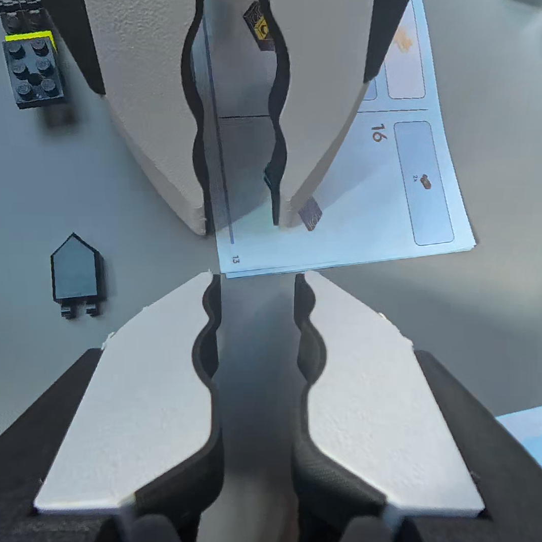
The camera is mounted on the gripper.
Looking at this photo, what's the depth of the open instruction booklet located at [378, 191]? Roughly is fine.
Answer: 17 cm.
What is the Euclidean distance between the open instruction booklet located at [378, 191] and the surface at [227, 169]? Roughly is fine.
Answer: Estimated: 6 cm.
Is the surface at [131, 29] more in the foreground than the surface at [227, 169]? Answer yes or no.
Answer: Yes
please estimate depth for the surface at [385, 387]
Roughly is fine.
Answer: The surface at [385, 387] sits about 8 cm away.
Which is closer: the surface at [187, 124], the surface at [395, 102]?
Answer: The surface at [187, 124], it seems.
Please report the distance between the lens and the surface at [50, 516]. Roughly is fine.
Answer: About 6 cm.
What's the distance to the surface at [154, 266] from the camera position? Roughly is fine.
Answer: 15 cm.
